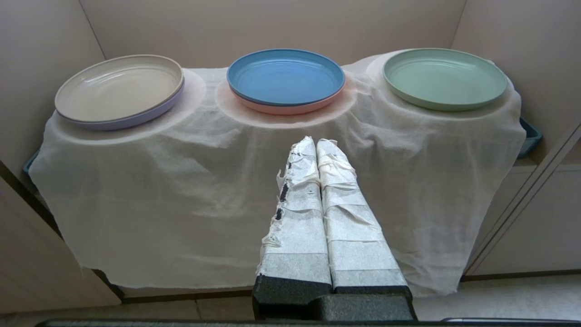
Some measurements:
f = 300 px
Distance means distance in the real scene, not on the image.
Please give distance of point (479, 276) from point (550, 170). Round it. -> 36 centimetres.
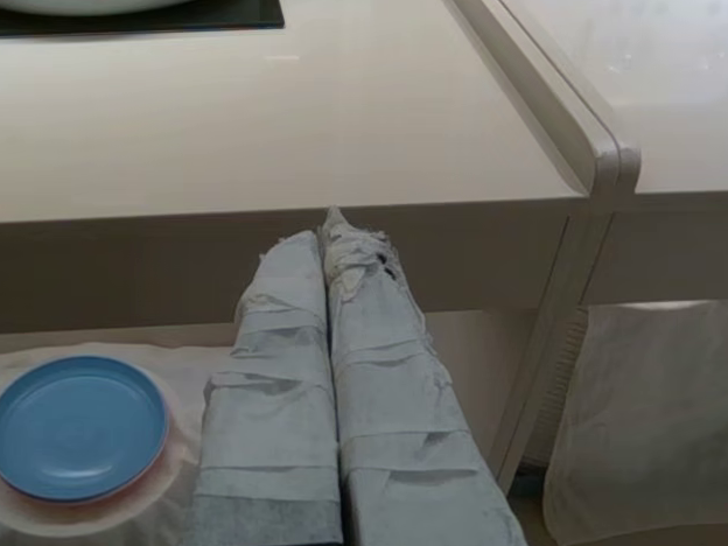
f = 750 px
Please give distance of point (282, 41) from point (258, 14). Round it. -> 6 centimetres.
